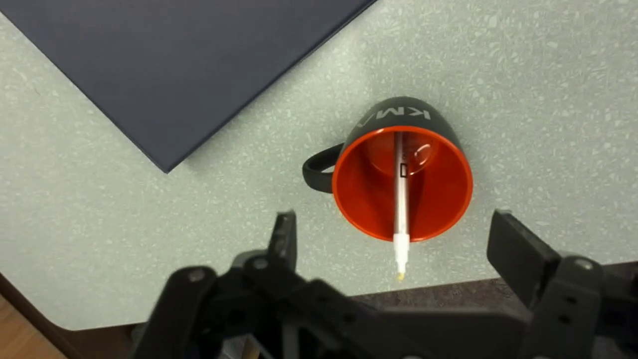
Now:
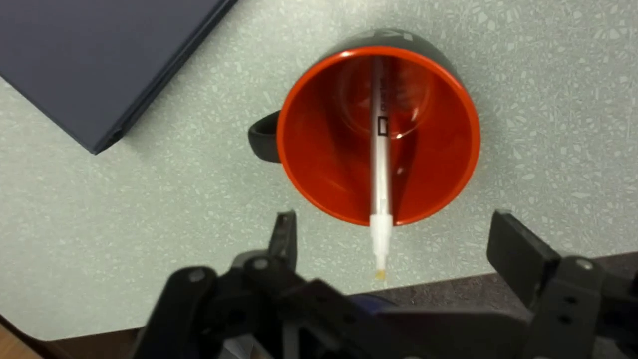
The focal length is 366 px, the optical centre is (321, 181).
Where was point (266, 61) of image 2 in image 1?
[312, 111]
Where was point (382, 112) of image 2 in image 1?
[403, 160]
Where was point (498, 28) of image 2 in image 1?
[486, 102]
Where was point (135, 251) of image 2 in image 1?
[175, 252]
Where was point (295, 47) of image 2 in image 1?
[336, 102]
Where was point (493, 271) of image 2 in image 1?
[475, 279]
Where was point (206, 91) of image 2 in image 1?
[259, 129]
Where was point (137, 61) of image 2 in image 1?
[214, 107]
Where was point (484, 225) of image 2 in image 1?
[470, 242]
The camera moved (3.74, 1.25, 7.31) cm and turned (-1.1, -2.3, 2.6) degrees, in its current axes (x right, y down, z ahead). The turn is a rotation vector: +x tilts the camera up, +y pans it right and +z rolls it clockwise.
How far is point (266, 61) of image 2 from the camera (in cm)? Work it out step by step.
Match in image 1: (312, 111)
Lens distortion: small
With the camera's turn undone = (312, 111) rotated by (1.1, 2.3, -2.6) degrees = (323, 104)
Parallax in x = 323 - 266 = 57 px
Pixels from centre = 323 - 321 = 2 px
Depth = (focal length × move right - pixels from centre × move ahead) / parallax = (366 × 3.74 - 2 × 7.31) / 57 = (1368.84 - 14.62) / 57 = 1354.22 / 57 = 23.8 cm
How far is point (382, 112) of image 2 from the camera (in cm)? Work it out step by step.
Match in image 1: (403, 160)
Lens distortion: small
With the camera's turn undone = (403, 160) rotated by (1.1, 2.3, -2.6) degrees = (417, 149)
Parallax in y = 149 - 112 = 37 px
Pixels from centre = 149 - 181 = -32 px
Depth = (focal length × move down - pixels from centre × move ahead) / parallax = (366 × 1.25 - (-32) × 7.31) / 37 = (457.5 - (-233.92)) / 37 = 691.42 / 37 = 18.7 cm
